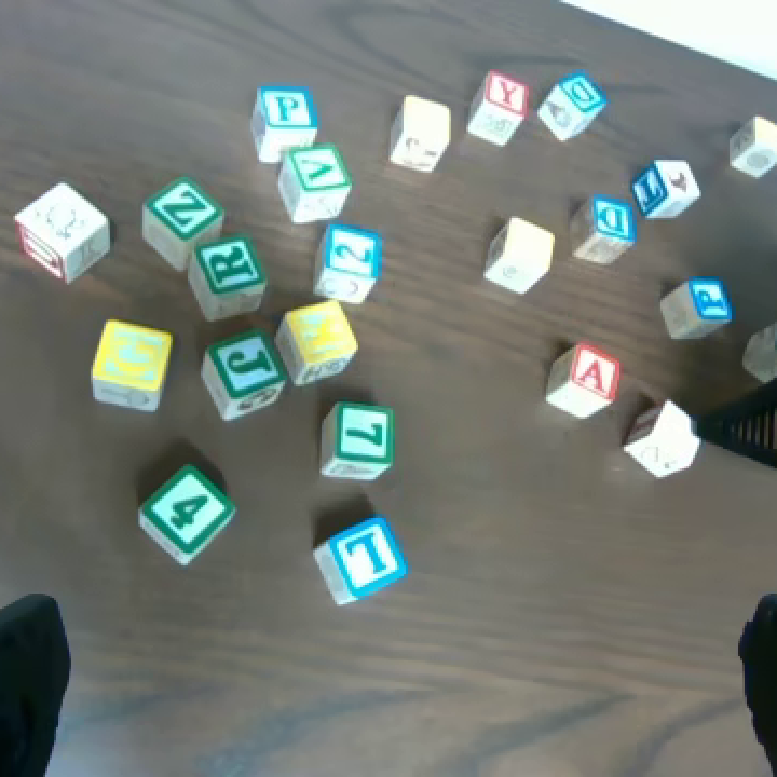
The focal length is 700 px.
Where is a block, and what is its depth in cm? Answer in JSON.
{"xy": [61, 225], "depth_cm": 33.3}
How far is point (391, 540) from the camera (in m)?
0.33
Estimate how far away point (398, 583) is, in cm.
35.8
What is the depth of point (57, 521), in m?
0.32
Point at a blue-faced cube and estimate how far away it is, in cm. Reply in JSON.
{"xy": [575, 104], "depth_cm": 49.2}
